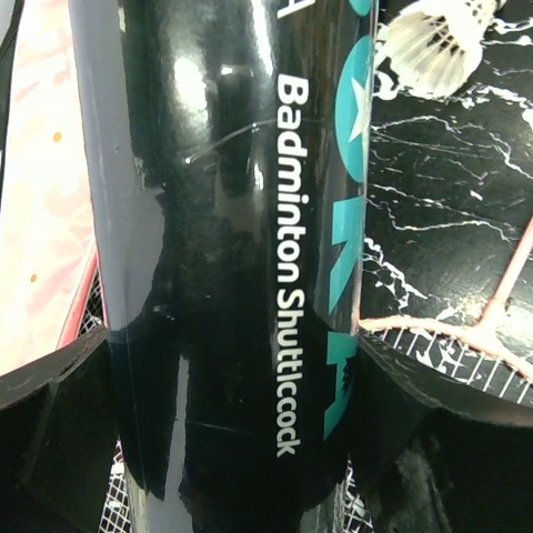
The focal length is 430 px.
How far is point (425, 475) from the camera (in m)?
0.077
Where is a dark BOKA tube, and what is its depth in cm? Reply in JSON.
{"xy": [225, 108], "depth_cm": 7.6}
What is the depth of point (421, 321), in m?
0.271
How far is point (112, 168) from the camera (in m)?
0.086
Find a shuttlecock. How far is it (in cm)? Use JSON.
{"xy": [432, 47], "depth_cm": 30.7}
